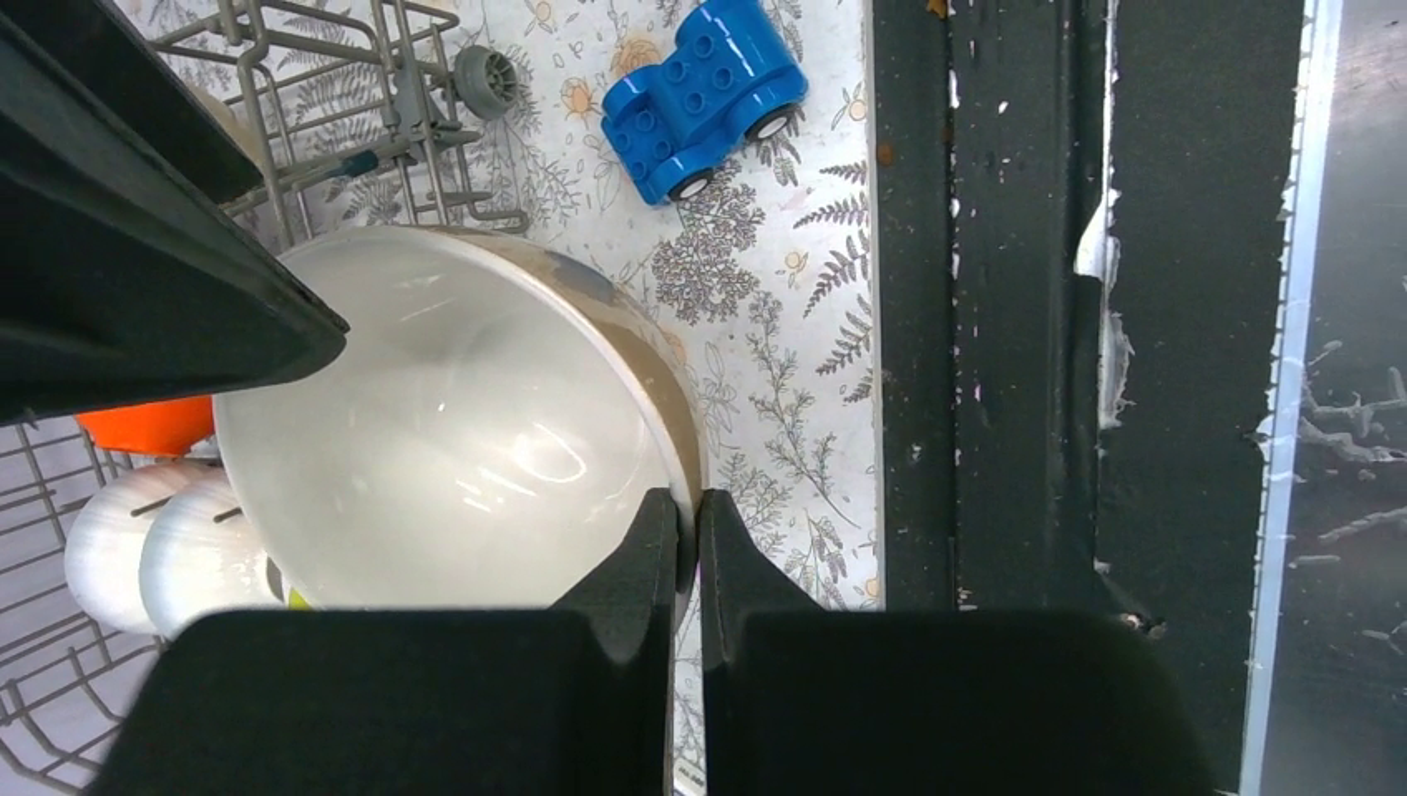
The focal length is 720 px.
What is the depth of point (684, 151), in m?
0.329
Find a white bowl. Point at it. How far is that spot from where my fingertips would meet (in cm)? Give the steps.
Where the fingertips would meet: at (696, 495), depth: about 14.9 cm
White bowl: at (105, 538), depth: about 44.3 cm
Forward = object depth - fingertip depth = 44.3 - 14.9 = 29.4 cm
Right of the fingertips: about -37.6 cm
Down from the fingertips: about 6.5 cm
Total distance = sqrt(forward^2 + right^2 + down^2) = sqrt(29.4^2 + (-37.6)^2 + 6.5^2) = 48.2 cm
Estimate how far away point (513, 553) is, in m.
0.195
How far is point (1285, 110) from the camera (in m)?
0.255
